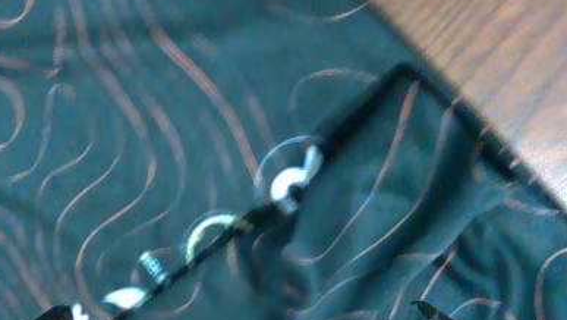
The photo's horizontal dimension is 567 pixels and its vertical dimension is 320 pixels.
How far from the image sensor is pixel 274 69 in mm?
202

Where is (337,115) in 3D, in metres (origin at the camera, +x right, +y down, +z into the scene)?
(0.022, -0.018, 0.201)

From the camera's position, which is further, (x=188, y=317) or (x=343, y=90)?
(x=188, y=317)

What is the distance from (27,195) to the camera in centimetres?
23.9

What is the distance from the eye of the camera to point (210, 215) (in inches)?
8.73

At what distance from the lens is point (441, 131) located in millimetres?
195

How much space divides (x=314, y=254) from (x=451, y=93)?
0.291 feet

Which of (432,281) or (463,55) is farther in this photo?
(432,281)

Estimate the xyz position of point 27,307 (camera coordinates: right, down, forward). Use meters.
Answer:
(-0.146, 0.084, 0.256)

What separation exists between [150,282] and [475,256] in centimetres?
15.2

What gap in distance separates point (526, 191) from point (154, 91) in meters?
0.160

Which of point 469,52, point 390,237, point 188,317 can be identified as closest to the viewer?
point 469,52

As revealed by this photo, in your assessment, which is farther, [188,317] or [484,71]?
[188,317]

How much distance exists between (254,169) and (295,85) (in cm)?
4.1

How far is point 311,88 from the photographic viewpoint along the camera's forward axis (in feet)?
0.658

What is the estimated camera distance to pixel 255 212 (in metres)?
0.217

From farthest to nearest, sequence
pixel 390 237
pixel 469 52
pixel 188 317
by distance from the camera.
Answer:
1. pixel 188 317
2. pixel 390 237
3. pixel 469 52

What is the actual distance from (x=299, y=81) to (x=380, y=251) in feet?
0.265

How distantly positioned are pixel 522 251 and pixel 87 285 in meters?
0.207

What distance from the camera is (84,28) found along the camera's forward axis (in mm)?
213

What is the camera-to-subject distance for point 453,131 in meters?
0.194

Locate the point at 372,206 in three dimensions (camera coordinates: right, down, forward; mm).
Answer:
(37, 20, 206)

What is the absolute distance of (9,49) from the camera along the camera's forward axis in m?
0.222
